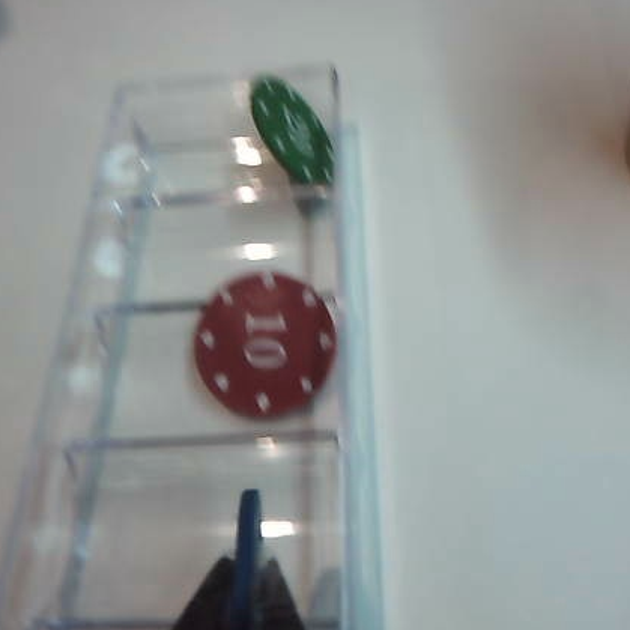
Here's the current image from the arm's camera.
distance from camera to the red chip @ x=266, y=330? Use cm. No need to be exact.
19 centimetres
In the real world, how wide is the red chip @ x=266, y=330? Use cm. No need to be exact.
4 centimetres
